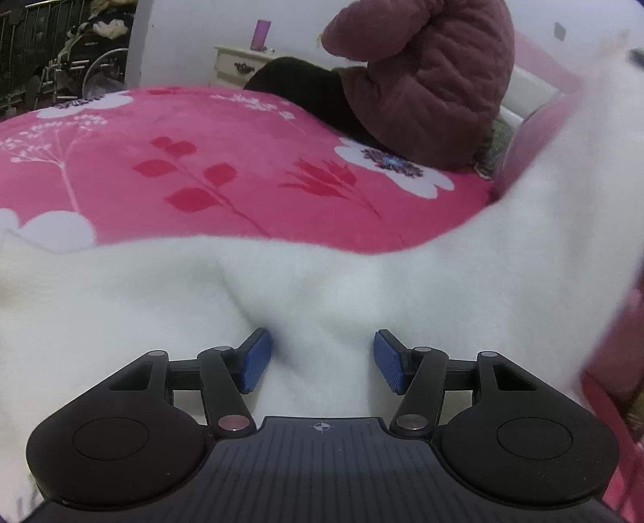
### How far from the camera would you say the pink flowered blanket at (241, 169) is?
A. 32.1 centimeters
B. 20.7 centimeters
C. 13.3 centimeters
A

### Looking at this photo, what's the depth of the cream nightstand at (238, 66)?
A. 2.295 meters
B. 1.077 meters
B

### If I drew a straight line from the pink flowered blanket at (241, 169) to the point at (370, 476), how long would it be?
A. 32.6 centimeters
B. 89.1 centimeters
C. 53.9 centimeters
A

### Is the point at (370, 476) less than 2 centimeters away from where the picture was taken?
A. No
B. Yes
A

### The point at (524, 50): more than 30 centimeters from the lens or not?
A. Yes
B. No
A

